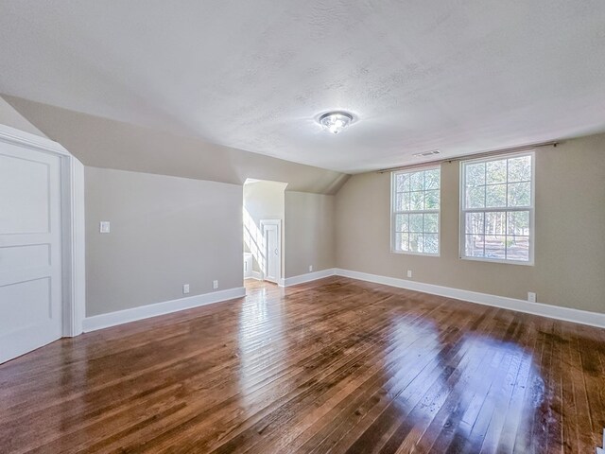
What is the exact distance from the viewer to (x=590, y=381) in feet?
7.20

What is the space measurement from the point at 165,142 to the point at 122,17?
204cm

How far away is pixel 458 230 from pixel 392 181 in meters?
1.58

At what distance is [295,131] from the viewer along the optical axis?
3.13 meters

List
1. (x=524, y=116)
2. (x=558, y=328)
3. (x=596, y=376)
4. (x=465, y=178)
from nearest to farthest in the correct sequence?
(x=596, y=376) → (x=524, y=116) → (x=558, y=328) → (x=465, y=178)

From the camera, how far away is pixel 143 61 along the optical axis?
5.68 ft

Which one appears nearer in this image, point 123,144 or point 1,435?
point 1,435

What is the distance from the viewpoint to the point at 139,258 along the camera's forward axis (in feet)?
11.8

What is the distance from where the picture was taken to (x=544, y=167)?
3721mm

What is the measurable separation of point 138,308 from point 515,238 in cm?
553

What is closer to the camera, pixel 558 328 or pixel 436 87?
pixel 436 87

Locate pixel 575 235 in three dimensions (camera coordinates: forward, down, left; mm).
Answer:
(3496, 118, -3596)

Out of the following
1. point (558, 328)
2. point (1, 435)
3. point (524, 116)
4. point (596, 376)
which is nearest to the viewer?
point (1, 435)

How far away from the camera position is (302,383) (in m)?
2.16

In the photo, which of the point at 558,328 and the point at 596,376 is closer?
the point at 596,376

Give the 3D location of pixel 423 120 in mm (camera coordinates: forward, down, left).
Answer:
(2797, -1122, -1271)

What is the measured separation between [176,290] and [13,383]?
186 centimetres

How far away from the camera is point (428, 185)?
4996 mm

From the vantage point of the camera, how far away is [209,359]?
8.33ft

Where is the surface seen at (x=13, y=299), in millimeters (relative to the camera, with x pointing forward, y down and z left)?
(2578, 703, 2808)

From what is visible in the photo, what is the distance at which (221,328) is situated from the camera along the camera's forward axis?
3291 millimetres

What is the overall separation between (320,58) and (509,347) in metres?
3.33

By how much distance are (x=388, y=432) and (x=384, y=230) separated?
428cm
